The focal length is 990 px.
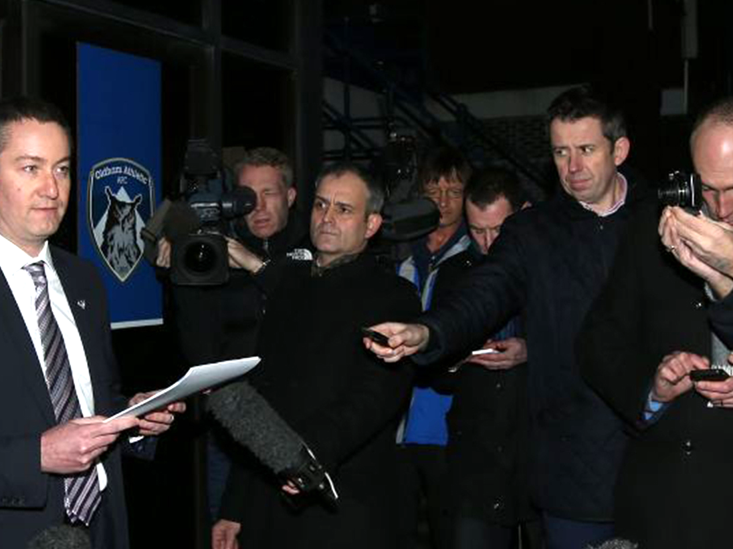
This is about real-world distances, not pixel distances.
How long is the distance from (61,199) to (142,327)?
2257 millimetres

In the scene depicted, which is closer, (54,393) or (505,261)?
(54,393)

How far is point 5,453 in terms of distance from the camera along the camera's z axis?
2542mm

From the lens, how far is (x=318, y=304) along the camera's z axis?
371cm

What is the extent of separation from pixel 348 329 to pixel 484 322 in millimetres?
495

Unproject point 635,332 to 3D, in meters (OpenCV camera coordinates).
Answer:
(0.92, 0.20, 3.36)

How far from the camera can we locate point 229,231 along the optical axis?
4.58 m

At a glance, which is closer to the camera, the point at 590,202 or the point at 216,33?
the point at 590,202

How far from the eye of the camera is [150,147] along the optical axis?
5132mm

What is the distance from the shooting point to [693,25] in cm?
2295

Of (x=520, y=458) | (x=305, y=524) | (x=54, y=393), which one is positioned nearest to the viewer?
(x=54, y=393)

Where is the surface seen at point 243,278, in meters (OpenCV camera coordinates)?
(-0.54, 0.02, 4.41)

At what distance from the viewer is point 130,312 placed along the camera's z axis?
498 cm

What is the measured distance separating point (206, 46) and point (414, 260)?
159 centimetres

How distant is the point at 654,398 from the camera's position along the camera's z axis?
10.4ft

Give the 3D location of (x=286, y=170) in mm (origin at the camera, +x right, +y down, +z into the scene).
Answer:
(-417, -547, 5223)

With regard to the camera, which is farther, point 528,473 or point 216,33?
point 216,33

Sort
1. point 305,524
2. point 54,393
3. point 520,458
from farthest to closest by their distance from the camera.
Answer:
1. point 520,458
2. point 305,524
3. point 54,393

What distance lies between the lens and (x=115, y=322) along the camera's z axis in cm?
490

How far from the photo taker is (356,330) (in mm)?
3620

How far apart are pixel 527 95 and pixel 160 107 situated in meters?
15.0

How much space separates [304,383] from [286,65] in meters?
2.87

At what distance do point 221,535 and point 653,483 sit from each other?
5.37 feet
